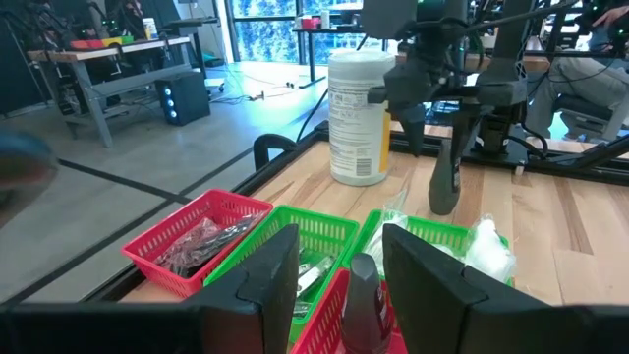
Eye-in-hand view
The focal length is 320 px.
Prompt: What's the horizontal offset of the dark bottle at (366, 320) from the tool tip in this view? (Unit: mm) Roughly is fine. Positive means left.
Response: -28

Prompt: How far forward of the tool tip is the green tray at (328, 232), along the tool axis? (Unit: mm) Roughly is fine.
Response: 256

Prompt: Along the tool's pointing axis, how far past the tip is the dark bottle at (366, 320)? (Unit: mm) Roughly is fine.
Response: 98

Prompt: Q: Based on the wrist camera image, which vertical direction must the end effector shift to point directly at the dark bottle at (366, 320)?
Response: down

